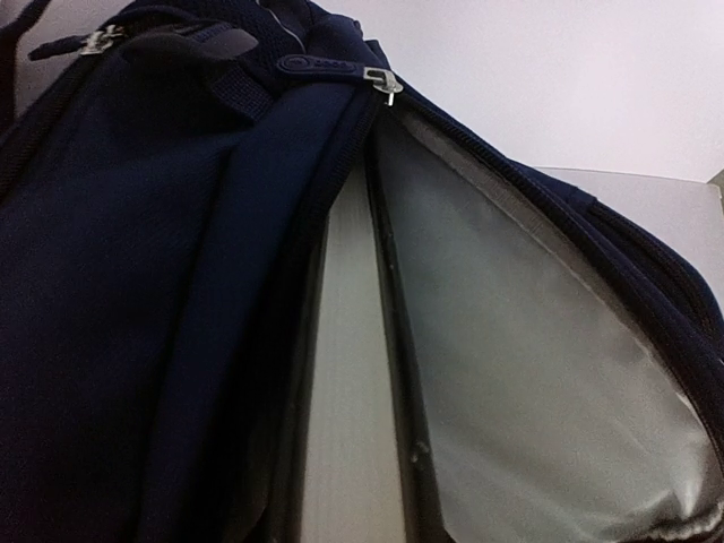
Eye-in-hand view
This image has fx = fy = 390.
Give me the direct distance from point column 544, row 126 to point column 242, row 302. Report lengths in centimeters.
Around 69.9cm.
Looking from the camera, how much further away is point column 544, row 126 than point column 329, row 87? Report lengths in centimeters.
Roughly 50.0cm.
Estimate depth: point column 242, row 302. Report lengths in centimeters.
7.1cm.
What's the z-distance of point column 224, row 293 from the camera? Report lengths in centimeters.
Approximately 7.2cm.
